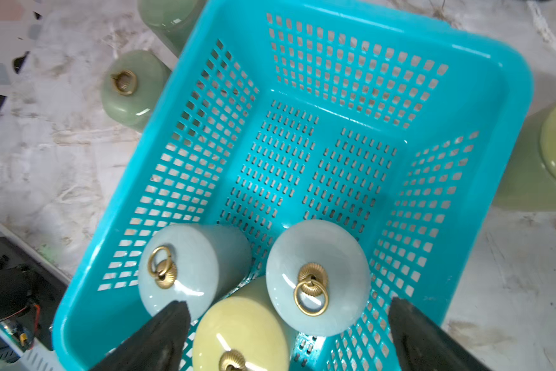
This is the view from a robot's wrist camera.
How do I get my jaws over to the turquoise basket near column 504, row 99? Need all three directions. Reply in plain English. 139 millimeters right, 75 millimeters up and 88 millimeters forward, relative to the hand.
